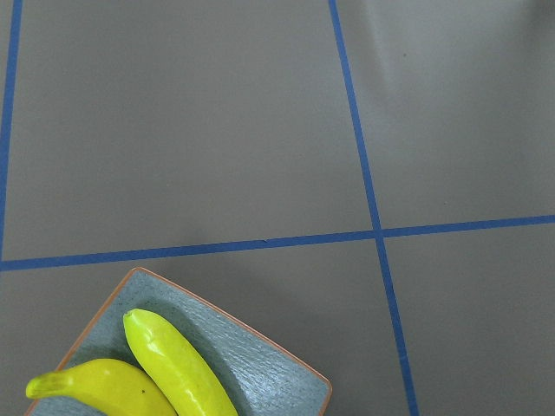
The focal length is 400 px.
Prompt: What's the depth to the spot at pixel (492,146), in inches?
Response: roughly 21 inches

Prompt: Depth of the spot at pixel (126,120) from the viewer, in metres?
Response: roughly 0.47 metres

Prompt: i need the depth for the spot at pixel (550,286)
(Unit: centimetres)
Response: roughly 49 centimetres

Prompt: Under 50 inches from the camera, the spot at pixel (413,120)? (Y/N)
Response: Y

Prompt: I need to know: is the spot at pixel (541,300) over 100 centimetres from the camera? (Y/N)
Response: N

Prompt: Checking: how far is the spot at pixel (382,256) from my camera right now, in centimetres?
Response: roughly 47 centimetres

